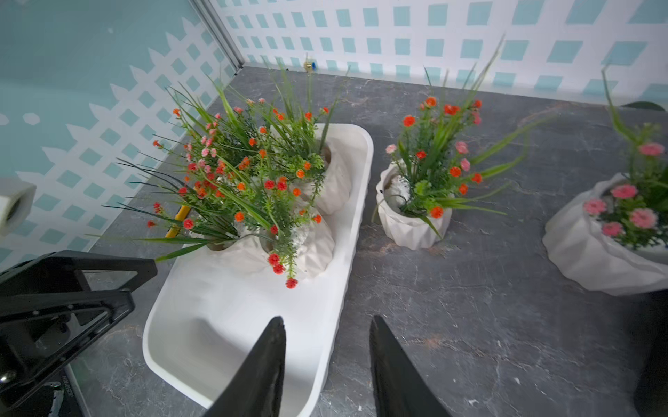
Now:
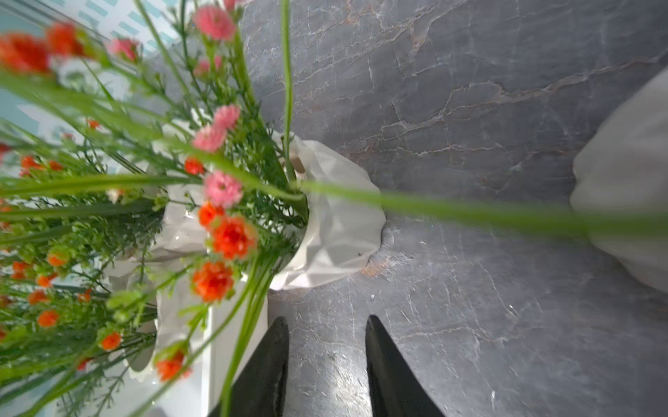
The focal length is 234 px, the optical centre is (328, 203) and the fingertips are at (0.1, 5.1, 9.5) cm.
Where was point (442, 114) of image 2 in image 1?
[488, 186]
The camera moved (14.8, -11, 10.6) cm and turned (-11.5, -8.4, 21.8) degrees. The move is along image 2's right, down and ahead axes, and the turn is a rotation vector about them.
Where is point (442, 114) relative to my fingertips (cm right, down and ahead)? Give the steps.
Match in image 1: (488, 186)
Lens distortion: small
Corrected for the turn = (488, 186) rotated by (11.5, 8.4, -21.8) degrees = (525, 55)
Disparity in x = 525 - 442 = 83 px
Pixels from centre = 525 - 328 = 197 px
Depth = (focal length * move right - pixels from centre * move ahead) / disparity = (234 * 14.8 - 197 * 10.6) / 83 = (3463.2 - 2088.2) / 83 = 1375 / 83 = 16.6 cm
Right of the camera ~ 8.0 cm
Down from the camera ~ -5.8 cm
From the fingertips = (right, down, depth) - fingertips = (8.0, -5.8, 16.6) - (0.1, 5.1, 9.5) = (7.9, -10.9, 7.1) cm
Would closing now pinch that exact spot? no
